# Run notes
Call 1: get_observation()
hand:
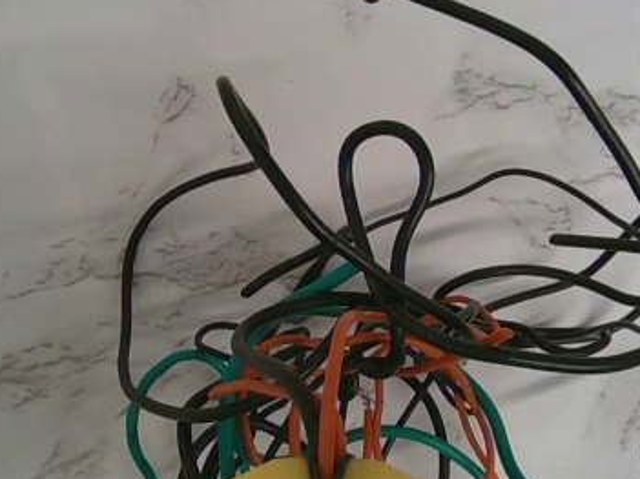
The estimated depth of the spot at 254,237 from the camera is 194mm.
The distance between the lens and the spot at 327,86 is 206mm.
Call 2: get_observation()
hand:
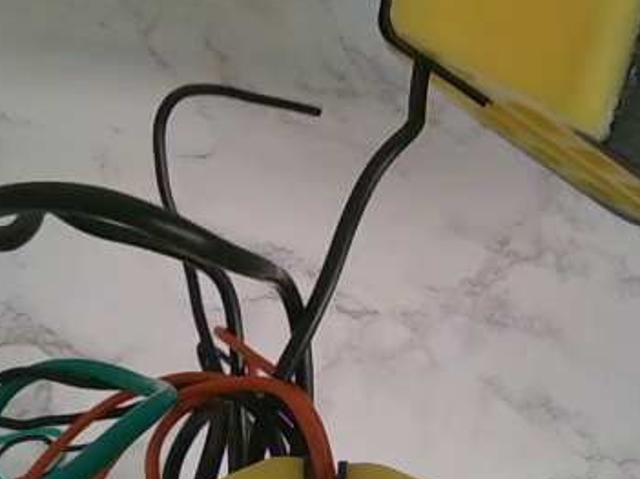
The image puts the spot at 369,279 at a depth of 381mm.
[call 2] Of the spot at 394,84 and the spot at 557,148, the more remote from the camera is the spot at 394,84.
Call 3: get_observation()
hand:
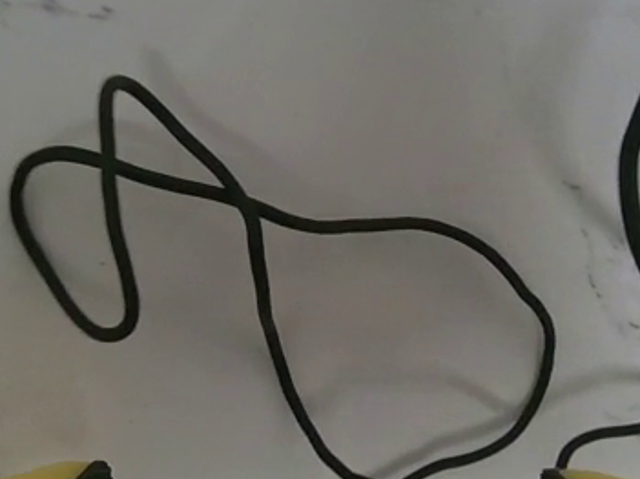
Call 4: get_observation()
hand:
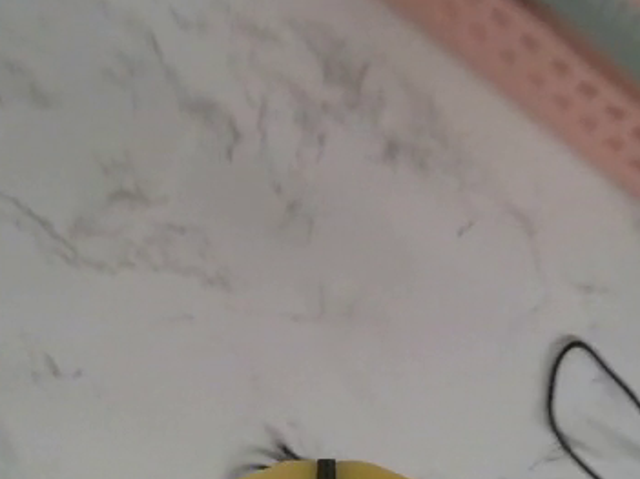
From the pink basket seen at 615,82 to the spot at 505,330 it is 102mm.
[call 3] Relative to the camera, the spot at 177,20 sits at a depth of 97mm.
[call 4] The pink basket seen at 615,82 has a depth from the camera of 255mm.
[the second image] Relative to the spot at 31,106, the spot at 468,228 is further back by 168mm.
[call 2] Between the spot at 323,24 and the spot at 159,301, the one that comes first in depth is the spot at 159,301.
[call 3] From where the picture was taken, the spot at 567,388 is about 119mm away.
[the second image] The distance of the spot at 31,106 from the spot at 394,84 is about 236mm.
